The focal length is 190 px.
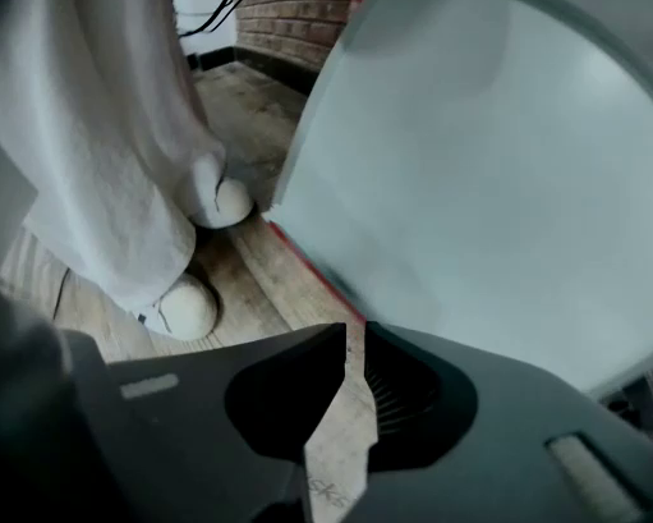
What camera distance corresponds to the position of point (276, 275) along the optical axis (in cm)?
30.2

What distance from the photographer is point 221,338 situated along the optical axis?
0.892ft

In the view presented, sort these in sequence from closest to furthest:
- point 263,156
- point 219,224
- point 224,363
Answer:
point 224,363
point 219,224
point 263,156

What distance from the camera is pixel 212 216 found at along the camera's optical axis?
0.30 m

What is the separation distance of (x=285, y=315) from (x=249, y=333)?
0.06m

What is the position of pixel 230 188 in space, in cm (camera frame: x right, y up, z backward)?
(-16.2, 11.5, -29.5)

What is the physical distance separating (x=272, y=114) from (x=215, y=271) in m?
0.46

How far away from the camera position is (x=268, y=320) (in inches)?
11.05

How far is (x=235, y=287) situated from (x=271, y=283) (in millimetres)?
58

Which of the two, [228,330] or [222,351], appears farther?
[228,330]

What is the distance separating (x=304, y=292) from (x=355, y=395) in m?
0.16

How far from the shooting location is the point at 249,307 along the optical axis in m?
0.29

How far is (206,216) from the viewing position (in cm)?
29.9

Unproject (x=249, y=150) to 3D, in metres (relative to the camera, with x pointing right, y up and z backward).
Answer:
(-0.190, 0.255, -0.403)

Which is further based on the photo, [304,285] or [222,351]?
[304,285]

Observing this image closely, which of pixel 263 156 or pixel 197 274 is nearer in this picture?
pixel 197 274

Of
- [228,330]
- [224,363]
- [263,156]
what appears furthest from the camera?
[263,156]

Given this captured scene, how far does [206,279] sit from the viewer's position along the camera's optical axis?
0.30 meters

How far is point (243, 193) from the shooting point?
310 mm

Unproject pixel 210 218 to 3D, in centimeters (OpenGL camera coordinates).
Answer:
(-19.8, 6.7, -30.2)

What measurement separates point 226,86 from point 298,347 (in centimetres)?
95.0

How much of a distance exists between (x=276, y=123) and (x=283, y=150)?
0.13m

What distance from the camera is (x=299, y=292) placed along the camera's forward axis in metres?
0.29
